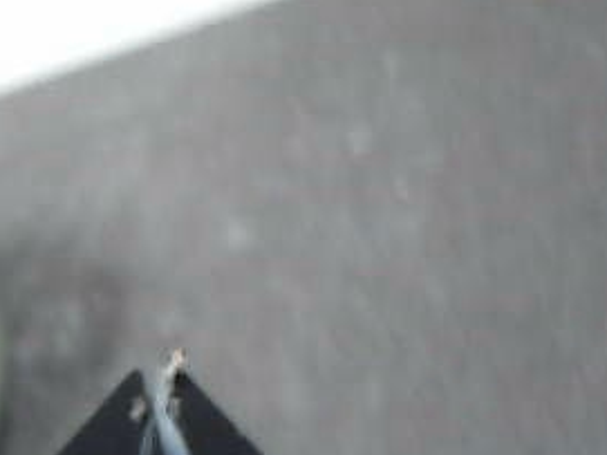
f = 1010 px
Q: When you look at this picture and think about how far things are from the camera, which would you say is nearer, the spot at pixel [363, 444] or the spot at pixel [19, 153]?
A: spot at pixel [363, 444]
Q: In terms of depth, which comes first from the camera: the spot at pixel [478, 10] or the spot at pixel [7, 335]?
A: spot at pixel [7, 335]
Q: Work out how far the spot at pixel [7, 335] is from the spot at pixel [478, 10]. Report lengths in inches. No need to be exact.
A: 13
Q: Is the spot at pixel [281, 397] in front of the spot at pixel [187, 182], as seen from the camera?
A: yes
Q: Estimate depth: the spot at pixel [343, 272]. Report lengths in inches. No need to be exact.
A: 18
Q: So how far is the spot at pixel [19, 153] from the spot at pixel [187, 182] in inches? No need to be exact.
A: 8
